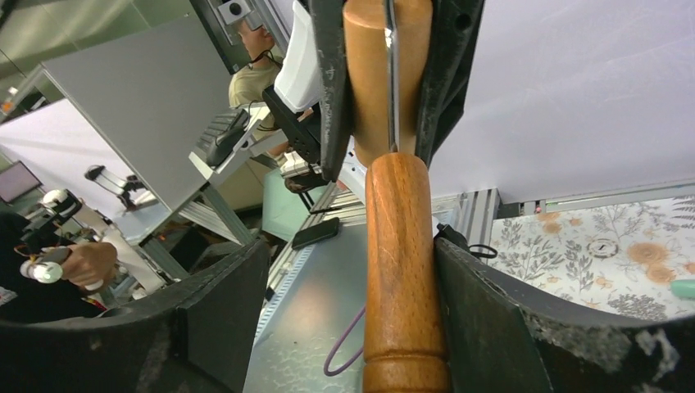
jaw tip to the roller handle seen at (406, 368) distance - 6 centimetres.
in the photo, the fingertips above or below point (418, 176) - Below.
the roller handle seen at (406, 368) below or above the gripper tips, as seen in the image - Below.
